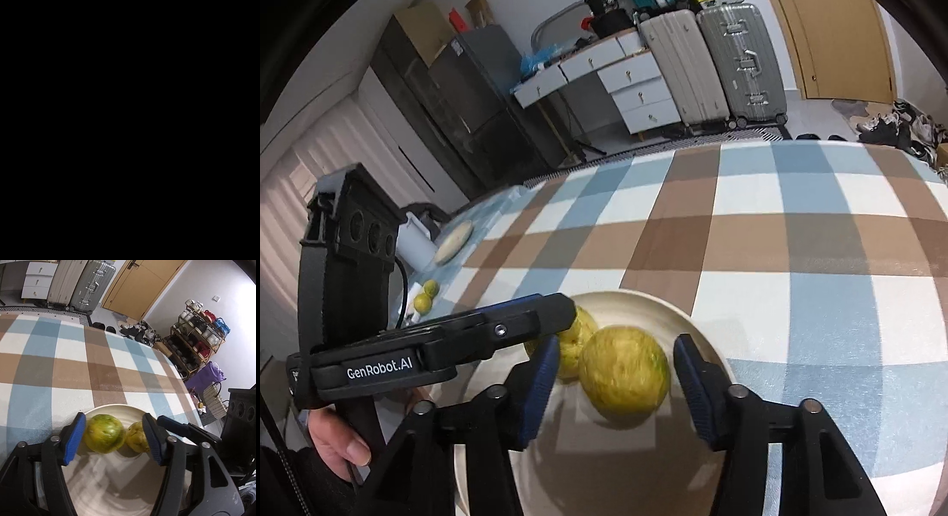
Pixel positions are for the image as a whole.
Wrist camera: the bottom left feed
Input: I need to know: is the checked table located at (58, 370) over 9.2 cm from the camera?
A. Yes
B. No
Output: A. Yes
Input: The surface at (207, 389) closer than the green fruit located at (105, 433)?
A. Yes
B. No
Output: B. No
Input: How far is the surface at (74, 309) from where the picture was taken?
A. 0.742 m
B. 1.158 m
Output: B. 1.158 m
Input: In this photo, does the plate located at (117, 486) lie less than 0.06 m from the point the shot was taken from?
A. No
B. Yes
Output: A. No
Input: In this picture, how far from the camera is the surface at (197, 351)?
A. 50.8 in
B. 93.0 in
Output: A. 50.8 in
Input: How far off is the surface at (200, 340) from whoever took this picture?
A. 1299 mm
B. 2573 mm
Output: A. 1299 mm
